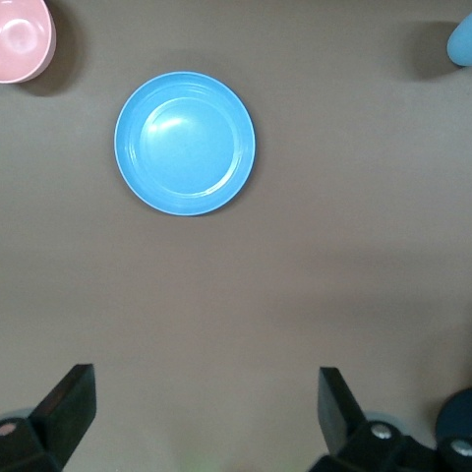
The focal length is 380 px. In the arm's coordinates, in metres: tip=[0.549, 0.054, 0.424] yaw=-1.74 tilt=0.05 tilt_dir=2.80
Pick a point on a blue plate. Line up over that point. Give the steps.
Blue plate: at (184, 132)
Spot straight below the gripper: (228, 229)
Offset right in the picture ≈ -0.060 m
Offset up in the picture ≈ 0.145 m
Picture right, in the arm's axes = (cos(yaw), sin(yaw)) = (cos(-1.74), sin(-1.74)) = (-0.168, -0.986)
Picture up, in the arm's axes = (-sin(yaw), cos(yaw)) = (0.986, -0.168)
Move = offset right * picture right + offset up * picture up = -0.060 * (-0.168, -0.986) + 0.145 * (0.986, -0.168) = (0.153, 0.035) m
New position = tip + move = (0.549, 0.054) + (0.153, 0.035) = (0.702, 0.089) m
Length of the move = sqrt(0.153^2 + 0.035^2) = 0.157 m
Lined up before the move (within 0.02 m)? 0.157 >= 0.02, so no
